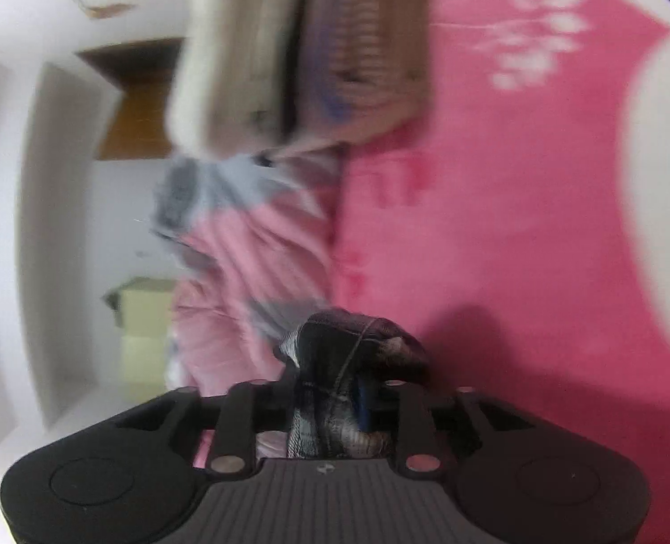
Q1. depth of the point at 130,331
Measure in centimeters. A rough figure will do.
A1. 202 cm

Q2. Which of the point at 133,256 and the point at 550,222 is at the greater distance from the camera?
A2. the point at 133,256

Q3. What's the z-distance of the point at 129,203 from the camera? Measure in centimeters. A rough figure will do.
A3. 223 cm

Q4. camera to the point at 466,274 distance pls
Measure in centimeters. A rough figure will do.
A4. 22 cm

Q5. For this image, is the point at 55,194 less than 100 cm away from the camera?
A5. no

Q6. From the camera, how far is the point at 64,389? Measure in centimeters. A rough figure will do.
A6. 211 cm

